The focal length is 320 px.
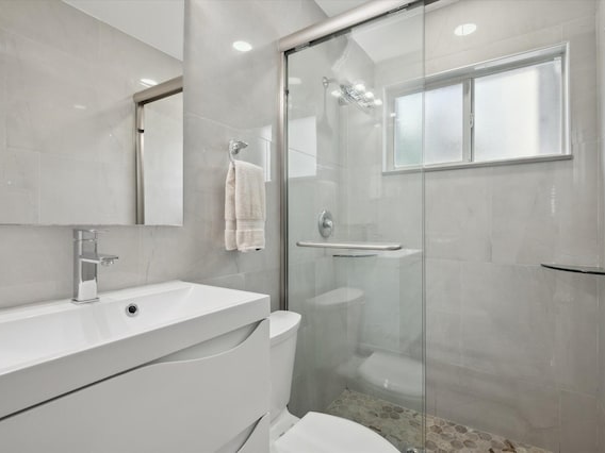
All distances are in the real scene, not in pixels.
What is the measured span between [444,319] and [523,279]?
47 centimetres

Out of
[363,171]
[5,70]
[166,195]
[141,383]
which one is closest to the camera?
[141,383]

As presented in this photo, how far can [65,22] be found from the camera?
88 cm

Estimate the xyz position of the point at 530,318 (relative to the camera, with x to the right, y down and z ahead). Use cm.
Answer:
(118, 48, 162)

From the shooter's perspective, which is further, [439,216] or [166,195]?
[439,216]

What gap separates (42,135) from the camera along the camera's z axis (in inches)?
32.8

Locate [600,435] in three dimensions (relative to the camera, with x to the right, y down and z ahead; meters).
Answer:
(1.38, 0.97, 1.44)

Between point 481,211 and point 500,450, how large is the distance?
1232 mm

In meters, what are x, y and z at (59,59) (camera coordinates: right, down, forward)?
(-0.63, -0.44, 0.86)

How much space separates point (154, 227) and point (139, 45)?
581mm

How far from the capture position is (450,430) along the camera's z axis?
175cm

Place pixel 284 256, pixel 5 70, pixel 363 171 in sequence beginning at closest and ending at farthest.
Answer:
pixel 5 70 < pixel 363 171 < pixel 284 256

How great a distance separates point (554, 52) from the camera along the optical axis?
1.62 metres

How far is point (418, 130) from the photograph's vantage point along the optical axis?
1.30 m

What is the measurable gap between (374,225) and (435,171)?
77 cm

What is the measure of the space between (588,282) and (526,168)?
2.03 feet

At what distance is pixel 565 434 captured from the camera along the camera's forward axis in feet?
5.04

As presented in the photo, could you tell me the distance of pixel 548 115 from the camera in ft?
5.44

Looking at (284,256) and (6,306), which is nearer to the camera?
(6,306)

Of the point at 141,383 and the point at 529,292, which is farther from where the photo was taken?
the point at 529,292

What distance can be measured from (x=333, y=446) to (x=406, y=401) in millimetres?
401

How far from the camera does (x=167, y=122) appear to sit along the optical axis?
1.11 meters

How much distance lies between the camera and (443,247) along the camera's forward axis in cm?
185
